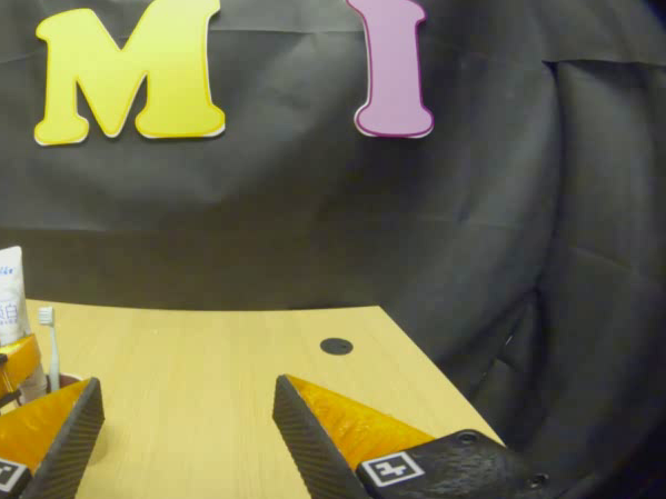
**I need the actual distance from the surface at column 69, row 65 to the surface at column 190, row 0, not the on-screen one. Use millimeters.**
About 259 mm.

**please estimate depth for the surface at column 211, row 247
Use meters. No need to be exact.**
About 0.58 m.

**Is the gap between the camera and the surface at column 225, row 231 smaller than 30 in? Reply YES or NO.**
YES.

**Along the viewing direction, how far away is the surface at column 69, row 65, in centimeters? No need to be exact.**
About 42 cm.

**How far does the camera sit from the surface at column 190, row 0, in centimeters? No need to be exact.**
About 45 cm.

